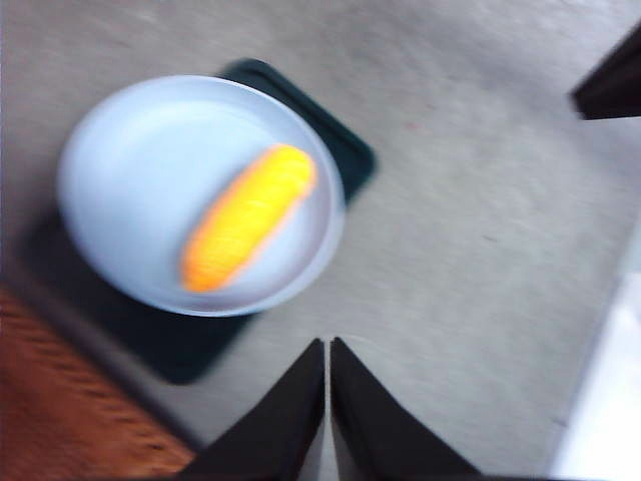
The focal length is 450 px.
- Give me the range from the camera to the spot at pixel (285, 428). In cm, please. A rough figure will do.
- Roughly 8 centimeters from the viewpoint.
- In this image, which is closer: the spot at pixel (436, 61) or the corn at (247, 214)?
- The corn at (247, 214) is in front.
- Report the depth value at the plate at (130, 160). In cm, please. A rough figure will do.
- About 37 centimeters.
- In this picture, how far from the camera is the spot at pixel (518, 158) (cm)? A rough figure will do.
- 48 centimeters.
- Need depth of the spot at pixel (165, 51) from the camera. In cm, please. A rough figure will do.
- Roughly 43 centimeters from the viewpoint.
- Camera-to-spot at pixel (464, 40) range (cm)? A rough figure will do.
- I'd estimate 53 centimeters.
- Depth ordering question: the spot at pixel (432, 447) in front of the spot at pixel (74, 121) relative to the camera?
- Yes.
